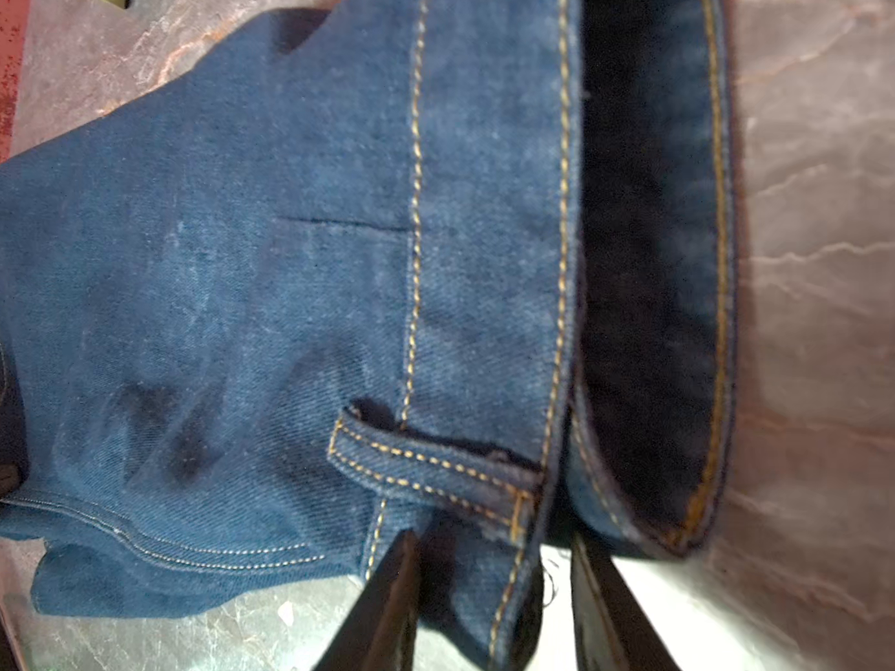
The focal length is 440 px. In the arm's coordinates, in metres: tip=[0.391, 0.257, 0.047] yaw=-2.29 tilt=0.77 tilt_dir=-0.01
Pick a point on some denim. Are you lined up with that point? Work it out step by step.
Denim: pixel (304, 349)
Spot straight below the gripper: (491, 559)
Gap right in the picture ≈ -0.064 m
Gap up in the picture ≈ 0.042 m
Picture right, in the arm's axes = (cos(yaw), sin(yaw)) = (cos(-2.29), sin(-2.29)) = (-0.659, -0.752)
Picture up, in the arm's axes = (-sin(yaw), cos(yaw)) = (0.752, -0.659)
Move = gap right × picture right + gap up × picture up = -0.064 × (-0.659, -0.752) + 0.042 × (0.752, -0.659) = (0.074, 0.020) m
Goal = tip + move = (0.391, 0.257) + (0.074, 0.020) = (0.465, 0.277) m
Length of the move = √(0.074² + 0.020²) = 0.077 m
Lined up (within 0.02 m)? 0.077 ≥ 0.02, so no
